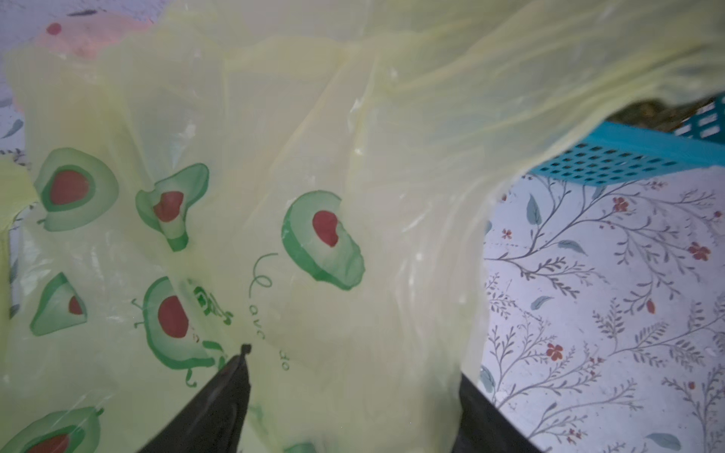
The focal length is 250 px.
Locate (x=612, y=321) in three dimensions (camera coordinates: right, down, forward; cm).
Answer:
(23.9, 8.1, 22.6)

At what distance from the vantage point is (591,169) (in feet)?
0.726

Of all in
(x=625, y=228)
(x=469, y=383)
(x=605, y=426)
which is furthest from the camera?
(x=625, y=228)

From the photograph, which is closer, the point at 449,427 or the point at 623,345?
the point at 449,427

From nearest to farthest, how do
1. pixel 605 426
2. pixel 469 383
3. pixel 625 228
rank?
1. pixel 469 383
2. pixel 605 426
3. pixel 625 228

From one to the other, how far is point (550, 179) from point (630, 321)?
0.136 meters

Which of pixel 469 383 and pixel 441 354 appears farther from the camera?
pixel 441 354

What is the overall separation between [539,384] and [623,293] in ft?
0.380

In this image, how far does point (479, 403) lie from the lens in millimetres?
67

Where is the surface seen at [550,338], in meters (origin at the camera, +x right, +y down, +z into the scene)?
(0.182, 0.094, 0.223)

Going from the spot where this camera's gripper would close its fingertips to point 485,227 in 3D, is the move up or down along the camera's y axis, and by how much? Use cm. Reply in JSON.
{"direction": "up", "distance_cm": 4.7}

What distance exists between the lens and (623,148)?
6.96 inches

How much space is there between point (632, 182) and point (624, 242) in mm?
63

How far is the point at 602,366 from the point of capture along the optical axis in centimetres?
21.6

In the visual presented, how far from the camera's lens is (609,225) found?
9.82 inches

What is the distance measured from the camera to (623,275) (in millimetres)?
237

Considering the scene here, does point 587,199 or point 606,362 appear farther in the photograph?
point 587,199

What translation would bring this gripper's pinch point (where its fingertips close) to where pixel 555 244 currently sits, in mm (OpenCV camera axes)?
(205, -33, 150)

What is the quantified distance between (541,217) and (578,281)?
0.206 feet

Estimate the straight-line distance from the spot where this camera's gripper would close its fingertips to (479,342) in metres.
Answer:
0.181

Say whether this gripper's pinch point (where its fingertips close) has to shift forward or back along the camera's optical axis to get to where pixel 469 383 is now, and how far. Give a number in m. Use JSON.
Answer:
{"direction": "back", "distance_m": 0.020}

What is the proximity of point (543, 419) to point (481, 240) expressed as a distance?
0.471 ft

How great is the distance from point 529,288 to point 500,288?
0.027m

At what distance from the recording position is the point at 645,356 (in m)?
0.218

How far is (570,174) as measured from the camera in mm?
242

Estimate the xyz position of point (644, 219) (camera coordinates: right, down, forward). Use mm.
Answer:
(296, -5, 250)

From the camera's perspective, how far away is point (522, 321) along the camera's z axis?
0.227m
